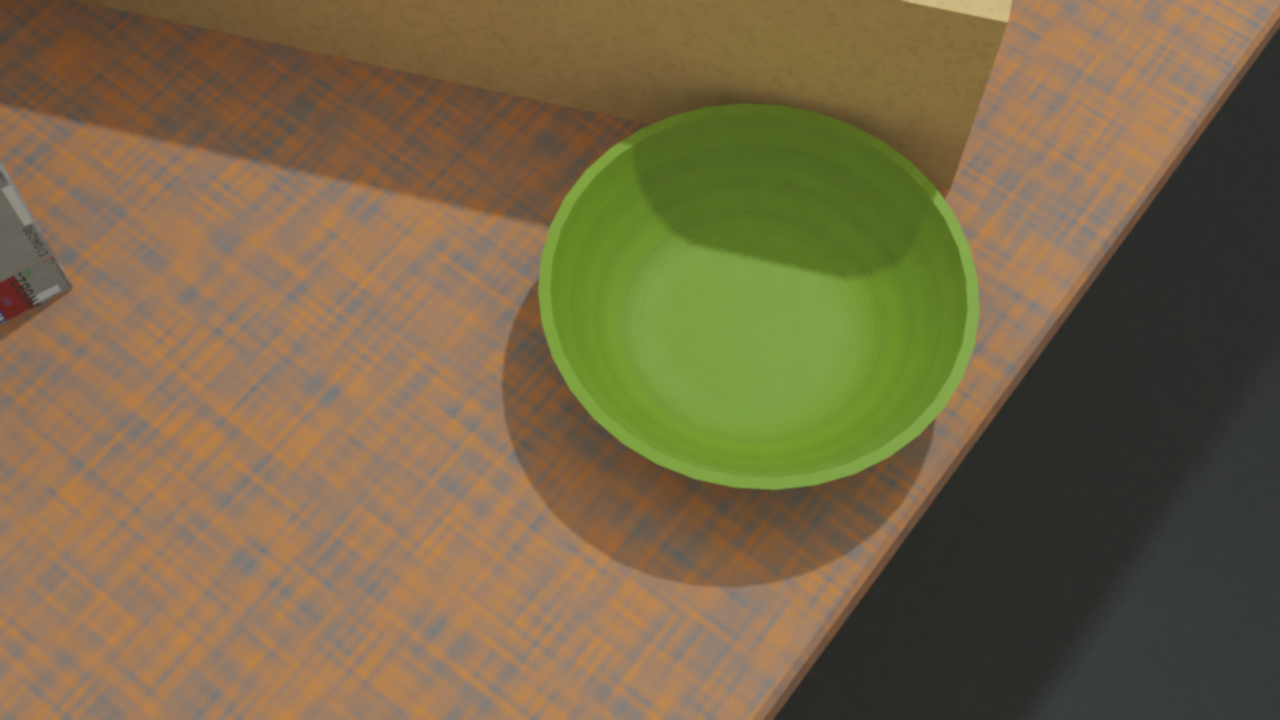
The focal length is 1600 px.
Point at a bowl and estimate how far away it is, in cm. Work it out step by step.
Pixel: (758, 296)
Endpoints: (539, 285), (978, 307)
Size in pixels = √((978 − 539)² + (307 − 285)²) = 440 px
Real size ≈ 11.2 cm
Depth = focal length × real size / size in pixels = 1600 × 11.2 / 440 = 40.7 cm
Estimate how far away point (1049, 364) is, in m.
1.286
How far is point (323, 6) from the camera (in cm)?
45.5
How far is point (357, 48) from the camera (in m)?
0.470
